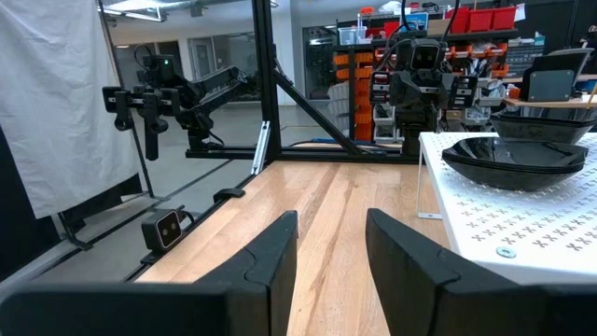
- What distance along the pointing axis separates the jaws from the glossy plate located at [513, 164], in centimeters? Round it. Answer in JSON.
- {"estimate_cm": 11}
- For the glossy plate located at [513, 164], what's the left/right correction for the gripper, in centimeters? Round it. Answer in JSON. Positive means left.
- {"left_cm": -15}
